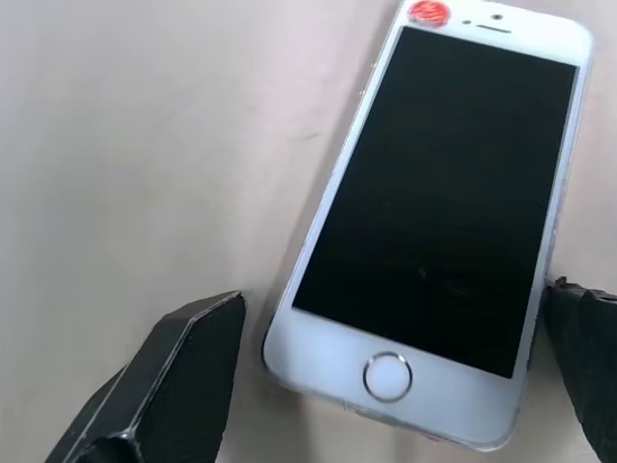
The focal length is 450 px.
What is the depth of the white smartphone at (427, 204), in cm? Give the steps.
Real span ≈ 5.1 cm
Edges: (331, 174), (551, 243)
Span in the image = √((551 − 331)² + (243 − 174)²) = 231 px
Depth = focal length × real span / span in the image = 450 × 5.1 / 231 = 9.9 cm
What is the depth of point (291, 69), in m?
0.123
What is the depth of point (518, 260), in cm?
9.6
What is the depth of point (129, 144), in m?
0.116
